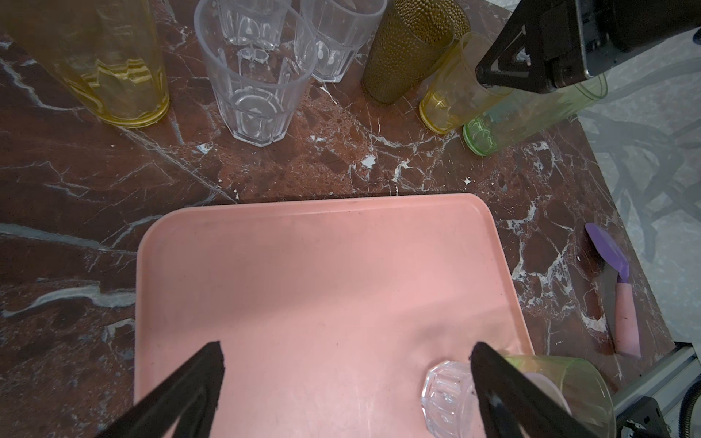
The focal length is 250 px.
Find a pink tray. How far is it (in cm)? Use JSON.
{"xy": [339, 292], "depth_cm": 23.8}
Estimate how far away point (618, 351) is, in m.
0.366
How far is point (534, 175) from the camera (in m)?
0.423
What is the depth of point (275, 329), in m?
0.209
